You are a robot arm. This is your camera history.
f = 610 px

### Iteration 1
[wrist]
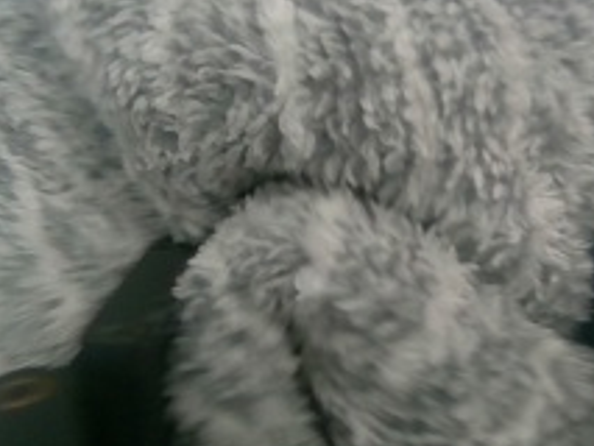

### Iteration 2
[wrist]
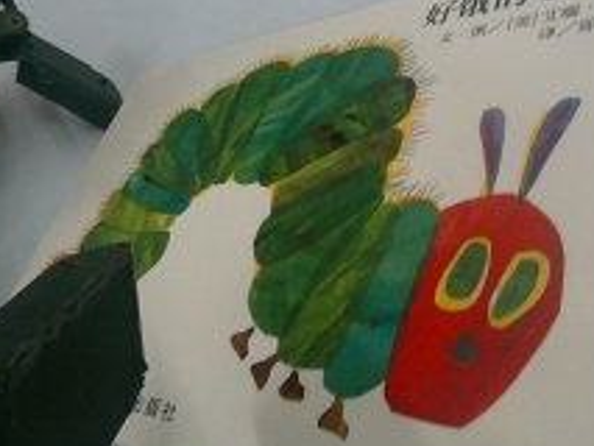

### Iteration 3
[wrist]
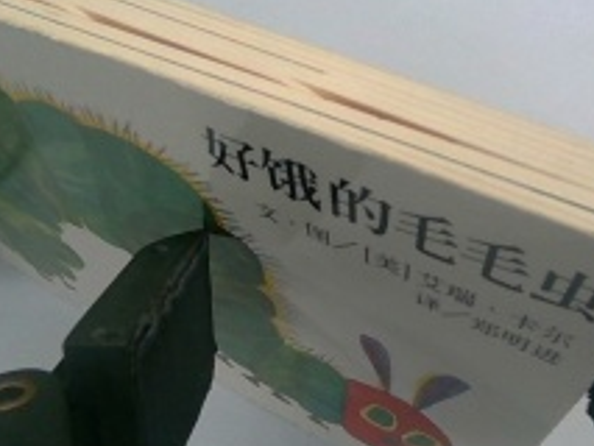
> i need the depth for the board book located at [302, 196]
7.2 centimetres.
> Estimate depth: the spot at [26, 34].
7.9 centimetres.
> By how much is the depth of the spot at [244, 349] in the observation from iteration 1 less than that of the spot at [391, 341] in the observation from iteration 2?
2.1 centimetres.
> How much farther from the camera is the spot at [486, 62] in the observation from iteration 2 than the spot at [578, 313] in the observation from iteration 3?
5.9 centimetres.
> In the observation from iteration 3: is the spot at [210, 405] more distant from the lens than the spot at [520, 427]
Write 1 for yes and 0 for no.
1
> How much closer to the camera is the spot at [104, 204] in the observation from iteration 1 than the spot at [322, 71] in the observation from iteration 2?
6.9 centimetres.
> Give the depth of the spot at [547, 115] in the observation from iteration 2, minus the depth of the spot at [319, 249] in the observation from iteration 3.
2.1 centimetres.
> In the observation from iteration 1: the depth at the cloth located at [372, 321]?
7.3 centimetres.
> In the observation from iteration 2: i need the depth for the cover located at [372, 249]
11.0 centimetres.
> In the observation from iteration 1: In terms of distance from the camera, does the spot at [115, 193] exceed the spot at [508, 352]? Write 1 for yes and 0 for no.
1
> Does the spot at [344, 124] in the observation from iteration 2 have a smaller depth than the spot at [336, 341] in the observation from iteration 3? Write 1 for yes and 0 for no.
0
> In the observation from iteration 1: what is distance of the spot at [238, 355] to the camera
7.5 centimetres.
